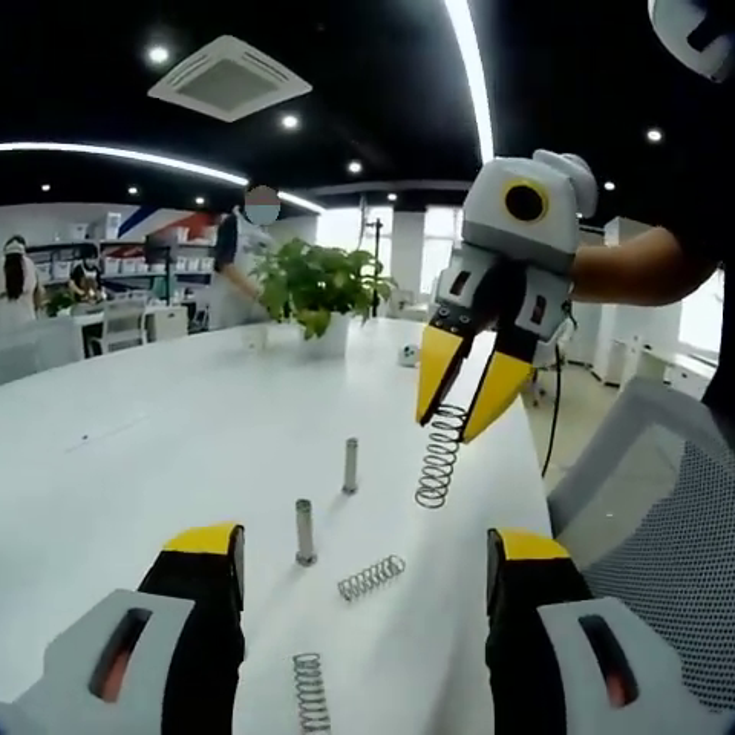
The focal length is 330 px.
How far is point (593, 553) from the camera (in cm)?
22.7
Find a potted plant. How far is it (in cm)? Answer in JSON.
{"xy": [319, 291], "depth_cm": 80.4}
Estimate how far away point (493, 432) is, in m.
0.467
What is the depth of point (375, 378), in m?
0.711
